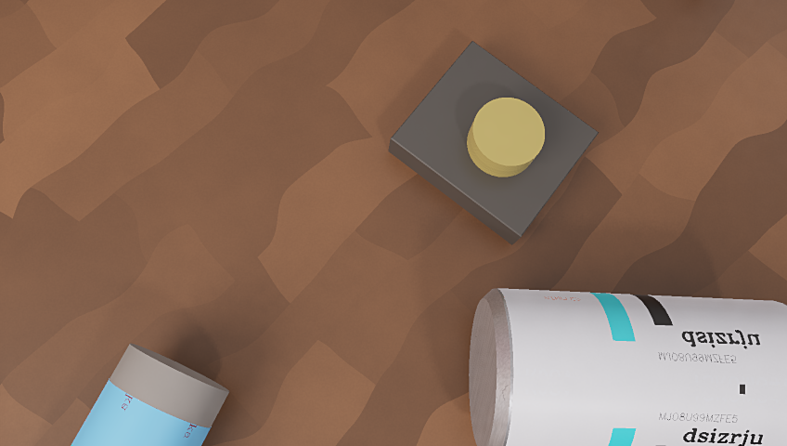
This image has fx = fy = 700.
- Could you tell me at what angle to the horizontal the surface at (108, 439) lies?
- About 16 degrees
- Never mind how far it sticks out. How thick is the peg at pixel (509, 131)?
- About 3.1 centimetres
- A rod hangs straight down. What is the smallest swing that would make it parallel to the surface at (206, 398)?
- About 37 degrees
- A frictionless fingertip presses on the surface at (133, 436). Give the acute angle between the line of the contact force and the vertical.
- About 5 degrees
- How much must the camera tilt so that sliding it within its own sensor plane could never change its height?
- About 14 degrees
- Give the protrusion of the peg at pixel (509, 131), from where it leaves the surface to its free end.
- About 1.5 centimetres
